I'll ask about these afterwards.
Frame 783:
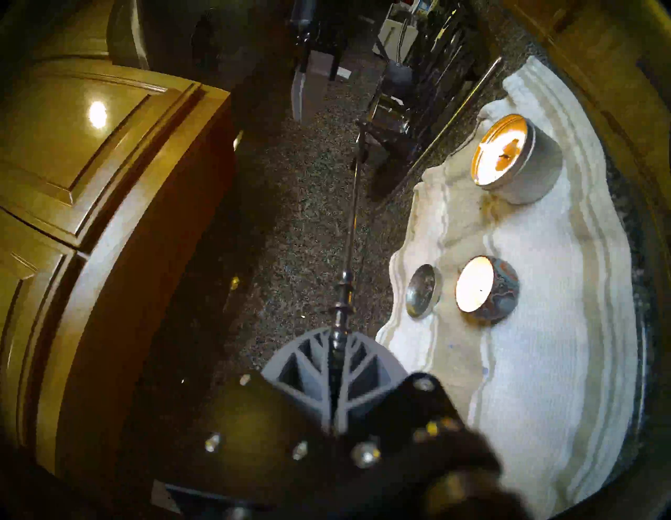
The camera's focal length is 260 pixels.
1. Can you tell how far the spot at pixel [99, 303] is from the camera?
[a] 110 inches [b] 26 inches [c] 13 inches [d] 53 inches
[c] 13 inches
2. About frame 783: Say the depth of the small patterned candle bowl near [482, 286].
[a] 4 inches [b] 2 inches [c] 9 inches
[c] 9 inches
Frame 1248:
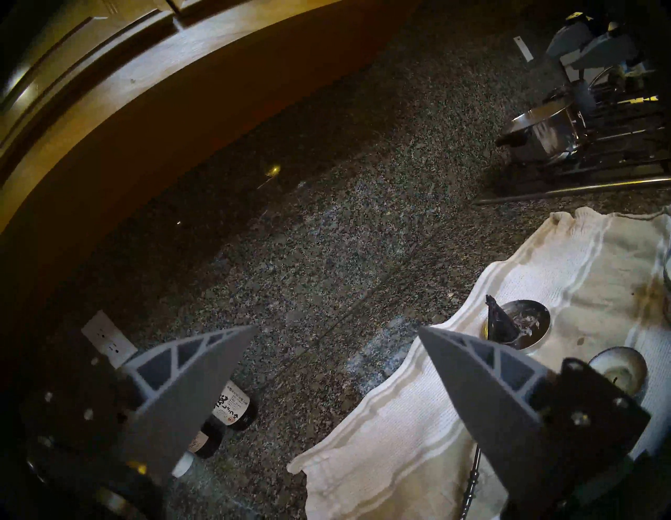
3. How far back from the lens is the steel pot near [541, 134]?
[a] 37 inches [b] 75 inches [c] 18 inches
[c] 18 inches
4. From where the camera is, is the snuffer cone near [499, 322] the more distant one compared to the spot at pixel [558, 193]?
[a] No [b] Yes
[a] No
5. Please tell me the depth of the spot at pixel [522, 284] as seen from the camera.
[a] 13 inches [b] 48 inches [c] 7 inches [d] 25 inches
[a] 13 inches
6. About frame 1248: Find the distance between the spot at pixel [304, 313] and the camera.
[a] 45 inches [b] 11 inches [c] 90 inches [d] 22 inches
[d] 22 inches
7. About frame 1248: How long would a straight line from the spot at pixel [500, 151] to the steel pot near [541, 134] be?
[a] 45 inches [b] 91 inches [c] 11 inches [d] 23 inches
[c] 11 inches
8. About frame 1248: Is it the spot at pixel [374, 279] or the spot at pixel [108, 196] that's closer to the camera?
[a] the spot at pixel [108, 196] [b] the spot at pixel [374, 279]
[a] the spot at pixel [108, 196]
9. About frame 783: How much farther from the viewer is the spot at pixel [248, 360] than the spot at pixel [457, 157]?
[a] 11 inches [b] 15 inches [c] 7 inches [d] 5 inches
[c] 7 inches
